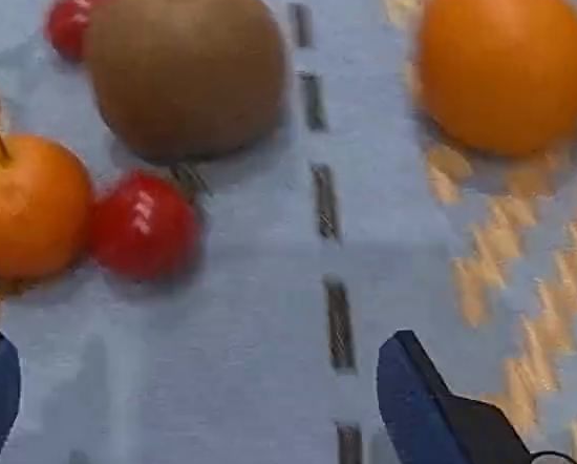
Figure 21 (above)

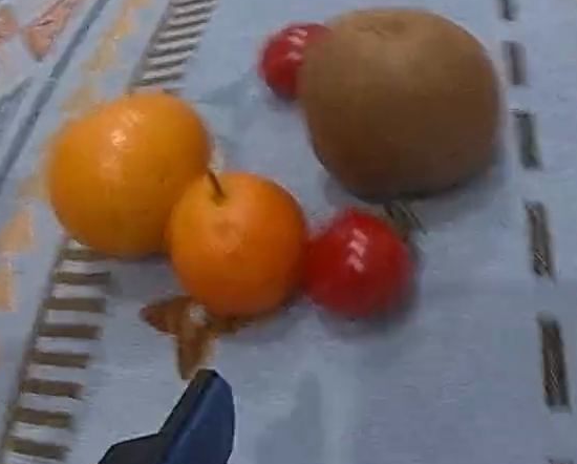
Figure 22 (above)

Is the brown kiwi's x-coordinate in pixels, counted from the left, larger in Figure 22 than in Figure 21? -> yes
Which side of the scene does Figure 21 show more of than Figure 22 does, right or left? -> right
